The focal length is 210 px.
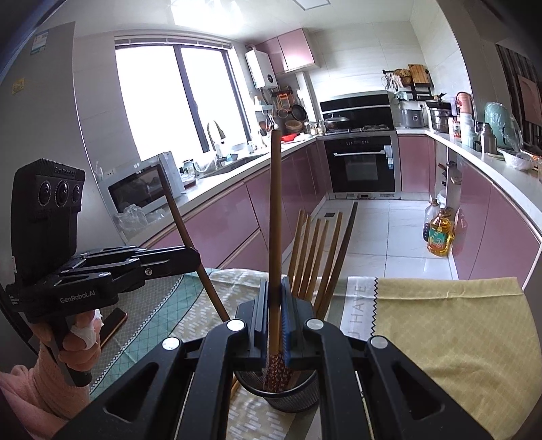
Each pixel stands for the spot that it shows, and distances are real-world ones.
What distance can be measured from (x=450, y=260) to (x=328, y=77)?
8.031 ft

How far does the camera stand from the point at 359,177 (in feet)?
6.95

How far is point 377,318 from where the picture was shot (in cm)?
25.9

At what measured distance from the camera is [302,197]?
6.132 ft

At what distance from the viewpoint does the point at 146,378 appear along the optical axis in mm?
48

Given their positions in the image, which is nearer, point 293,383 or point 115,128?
point 293,383

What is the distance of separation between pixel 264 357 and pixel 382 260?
151.0cm

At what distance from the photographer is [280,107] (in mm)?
2336

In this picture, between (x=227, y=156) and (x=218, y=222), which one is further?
(x=227, y=156)

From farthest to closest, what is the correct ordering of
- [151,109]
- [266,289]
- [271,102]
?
1. [271,102]
2. [151,109]
3. [266,289]

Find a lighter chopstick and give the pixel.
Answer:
[275, 210]

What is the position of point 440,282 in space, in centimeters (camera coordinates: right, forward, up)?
(28.4, 25.8, -8.1)

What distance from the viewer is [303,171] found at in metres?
1.88

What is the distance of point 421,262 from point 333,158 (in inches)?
57.53

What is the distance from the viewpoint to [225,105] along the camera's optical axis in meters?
1.89

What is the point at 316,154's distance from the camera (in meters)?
2.14

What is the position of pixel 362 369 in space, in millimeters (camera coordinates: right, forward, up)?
(34, 61, -51)

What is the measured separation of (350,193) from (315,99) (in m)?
1.34
